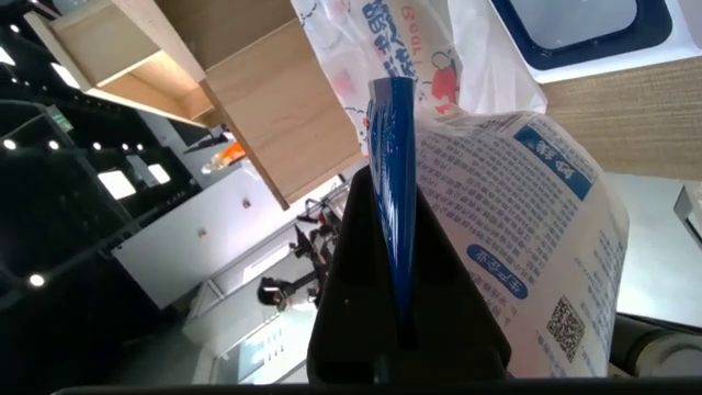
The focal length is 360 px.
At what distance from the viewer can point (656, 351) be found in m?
0.470

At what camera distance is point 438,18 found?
1.243 ft

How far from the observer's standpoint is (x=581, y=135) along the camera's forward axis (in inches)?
11.97

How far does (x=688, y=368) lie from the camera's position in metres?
0.440

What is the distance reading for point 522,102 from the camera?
11.83 inches

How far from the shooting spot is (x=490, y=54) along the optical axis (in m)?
0.252

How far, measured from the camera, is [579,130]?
0.992 ft
